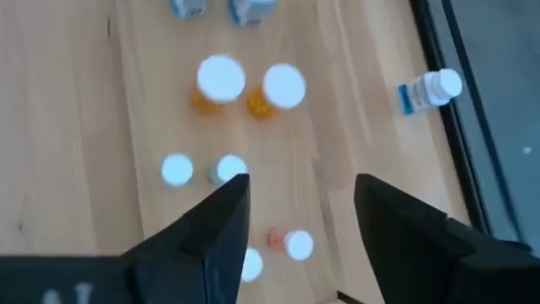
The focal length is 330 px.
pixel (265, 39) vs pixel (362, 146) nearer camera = pixel (265, 39)
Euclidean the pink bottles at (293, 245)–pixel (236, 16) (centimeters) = 25.6
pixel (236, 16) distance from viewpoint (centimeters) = 37.2
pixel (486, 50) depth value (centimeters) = 191.6
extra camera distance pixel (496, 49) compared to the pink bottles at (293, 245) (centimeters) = 164.3
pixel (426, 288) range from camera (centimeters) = 6.7
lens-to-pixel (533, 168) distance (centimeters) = 190.6
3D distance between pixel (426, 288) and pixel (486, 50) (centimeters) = 231.0
